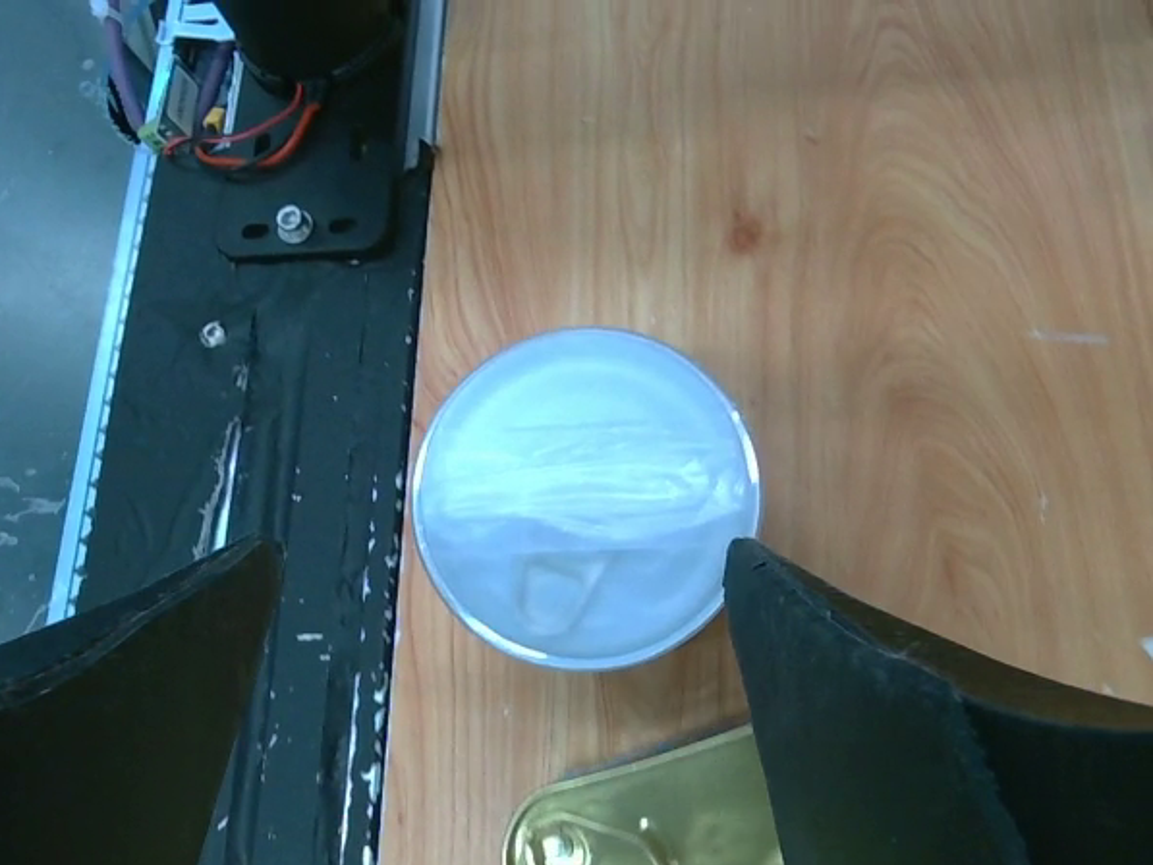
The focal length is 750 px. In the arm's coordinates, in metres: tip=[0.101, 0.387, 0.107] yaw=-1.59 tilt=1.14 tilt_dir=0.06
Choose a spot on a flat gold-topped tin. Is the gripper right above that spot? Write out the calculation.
Flat gold-topped tin: pixel (661, 860)
Where the gripper would land: (513, 567)
Error right in the picture ≈ 0.030 m
Error up in the picture ≈ -0.065 m
Picture right, in the arm's axes = (cos(yaw), sin(yaw)) = (cos(-1.59), sin(-1.59)) = (-0.019, -1.000)
Picture up, in the arm's axes = (-sin(yaw), cos(yaw)) = (1.000, -0.019)
Move = error right * picture right + error up * picture up = 0.030 * (-0.019, -1.000) + (-0.065) * (1.000, -0.019) = (-0.066, -0.029) m
Target = tip + move = (0.101, 0.387) + (-0.066, -0.029) = (0.035, 0.358) m
Distance to move = sqrt((-0.066)^2 + (-0.029)^2) = 0.072 m
Lined up (within 0.02 m)? 0.072 >= 0.02, so no
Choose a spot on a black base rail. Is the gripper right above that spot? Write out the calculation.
Black base rail: pixel (304, 483)
Where the gripper would land: (513, 567)
Error right in the picture ≈ -0.089 m
Error up in the picture ≈ 0.039 m
Picture right, in the arm's axes = (cos(yaw), sin(yaw)) = (cos(-1.59), sin(-1.59)) = (-0.019, -1.000)
Picture up, in the arm's axes = (-sin(yaw), cos(yaw)) = (1.000, -0.019)
Move = error right * picture right + error up * picture up = -0.089 * (-0.019, -1.000) + 0.039 * (1.000, -0.019) = (0.041, 0.088) m
Target = tip + move = (0.101, 0.387) + (0.041, 0.088) = (0.142, 0.475) m
Distance to move = sqrt(0.041^2 + 0.088^2) = 0.097 m
Lined up (within 0.02 m)? 0.097 >= 0.02, so no
